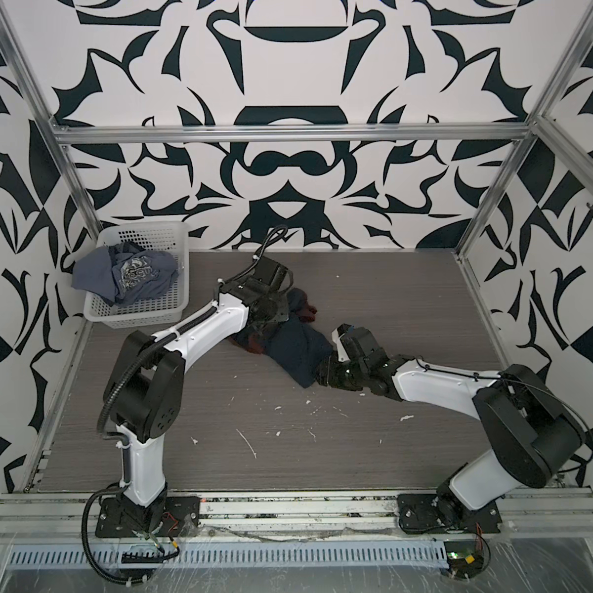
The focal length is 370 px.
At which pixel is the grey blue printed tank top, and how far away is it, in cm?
(107, 272), 103.0 cm
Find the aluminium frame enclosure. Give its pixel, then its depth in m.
(58, 134), 0.941 m
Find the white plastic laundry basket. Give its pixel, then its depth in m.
(172, 238), 1.202 m
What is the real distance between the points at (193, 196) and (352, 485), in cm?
86.9
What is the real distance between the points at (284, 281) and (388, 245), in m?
0.632
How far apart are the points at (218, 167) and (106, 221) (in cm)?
41.4
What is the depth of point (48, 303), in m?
0.964
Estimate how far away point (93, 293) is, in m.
0.987
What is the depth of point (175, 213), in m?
1.178
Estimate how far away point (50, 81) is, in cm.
87.4
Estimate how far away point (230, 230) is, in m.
1.214
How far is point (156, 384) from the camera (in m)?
0.493
